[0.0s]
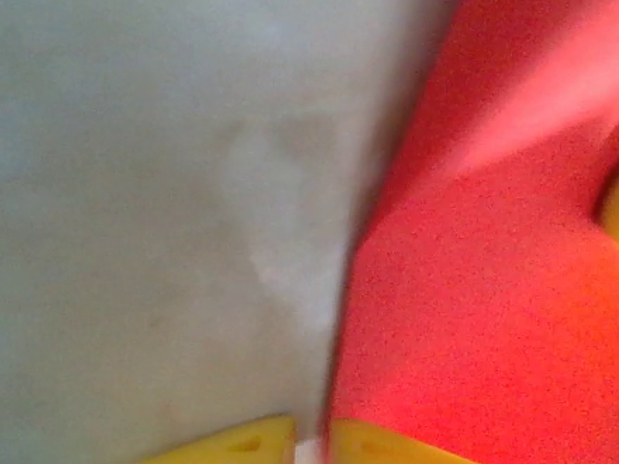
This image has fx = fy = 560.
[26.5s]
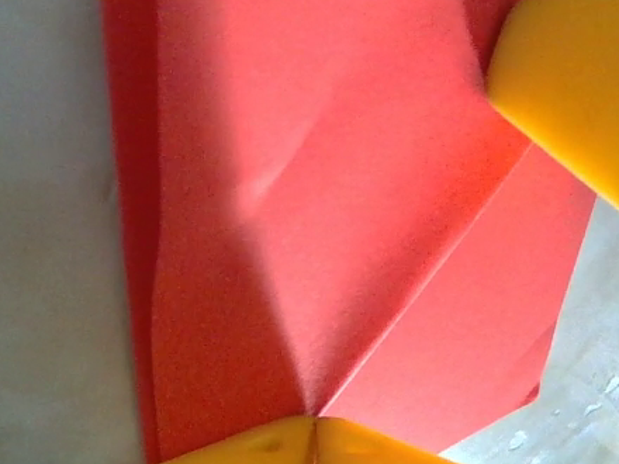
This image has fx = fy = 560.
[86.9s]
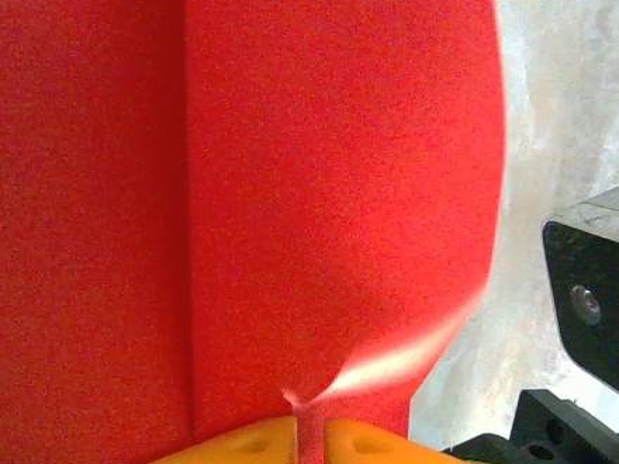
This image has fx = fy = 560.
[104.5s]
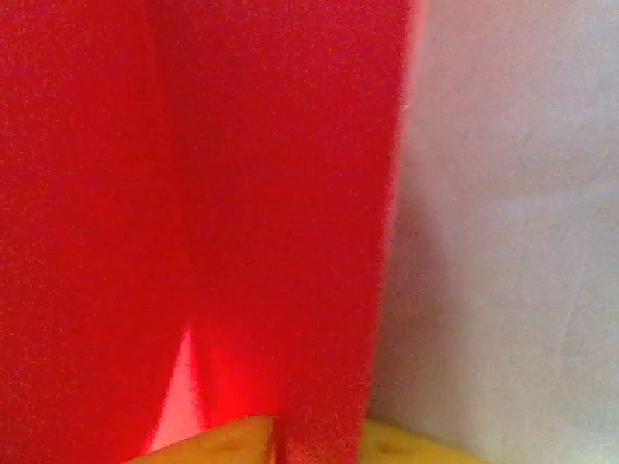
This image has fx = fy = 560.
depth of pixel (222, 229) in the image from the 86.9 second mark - 3.0 inches
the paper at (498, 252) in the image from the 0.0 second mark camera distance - 4.3 inches
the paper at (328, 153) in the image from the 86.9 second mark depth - 3.5 inches
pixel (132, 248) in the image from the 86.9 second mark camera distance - 2.6 inches
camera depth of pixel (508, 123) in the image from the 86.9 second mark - 6.7 inches
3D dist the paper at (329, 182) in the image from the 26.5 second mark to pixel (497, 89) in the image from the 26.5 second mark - 1.1 inches
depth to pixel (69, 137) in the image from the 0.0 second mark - 2.1 inches
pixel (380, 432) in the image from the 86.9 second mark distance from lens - 3.2 inches
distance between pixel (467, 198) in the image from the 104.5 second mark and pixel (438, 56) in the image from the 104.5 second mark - 0.7 inches
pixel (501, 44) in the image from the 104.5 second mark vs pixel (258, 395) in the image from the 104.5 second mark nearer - pixel (501, 44) in the image from the 104.5 second mark
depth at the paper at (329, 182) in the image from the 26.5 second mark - 2.9 inches
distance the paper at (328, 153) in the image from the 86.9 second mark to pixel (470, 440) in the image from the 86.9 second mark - 3.8 inches
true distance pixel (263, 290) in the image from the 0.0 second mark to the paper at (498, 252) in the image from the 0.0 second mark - 2.1 inches
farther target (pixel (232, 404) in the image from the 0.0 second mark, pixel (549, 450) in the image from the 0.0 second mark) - pixel (549, 450) in the image from the 0.0 second mark
